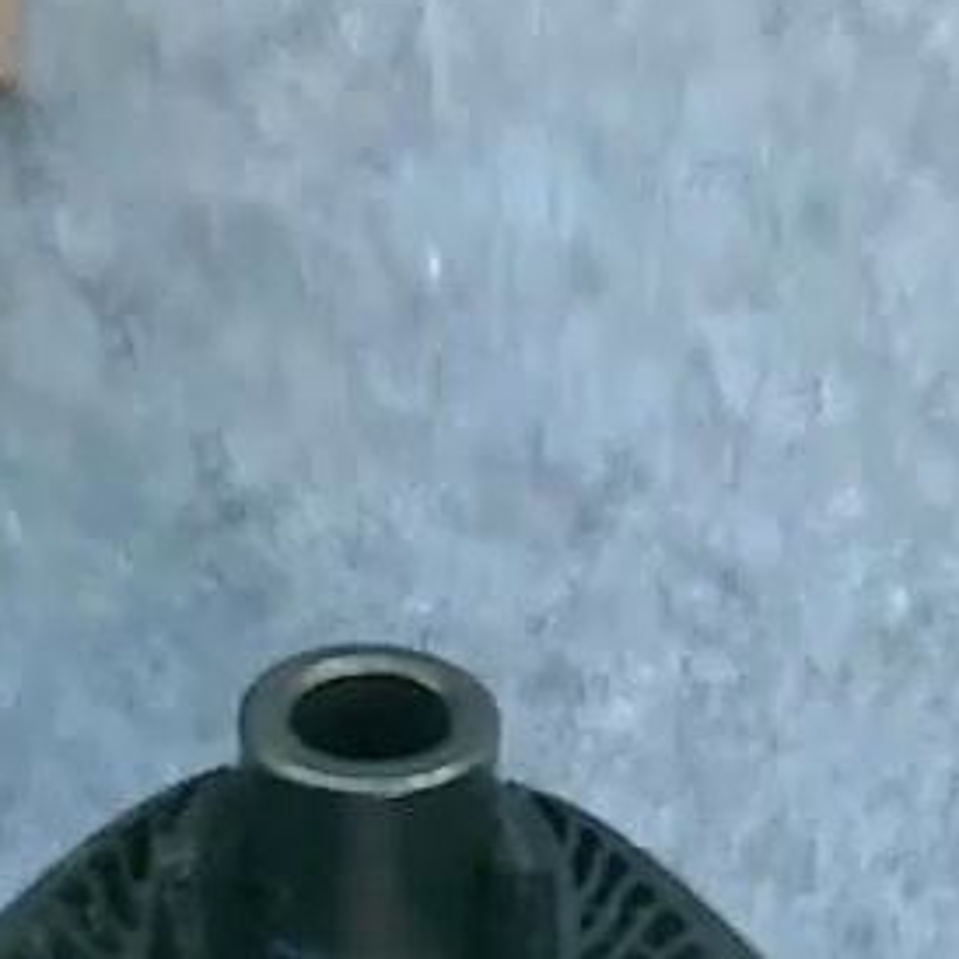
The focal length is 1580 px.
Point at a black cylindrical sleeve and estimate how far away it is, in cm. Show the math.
Position in the image: (362, 918)
Edge pixels: (250, 901), (481, 901)
Span in pixels = 481 − 250 = 231 px
Actual span ≈ 1.6 cm
Depth = focal length × actual span ÷ span in pixels = 1580 × 1.6 ÷ 231 = 10.9 cm
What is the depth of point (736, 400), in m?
0.174
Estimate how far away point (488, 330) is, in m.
0.176
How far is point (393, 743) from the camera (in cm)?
11.8
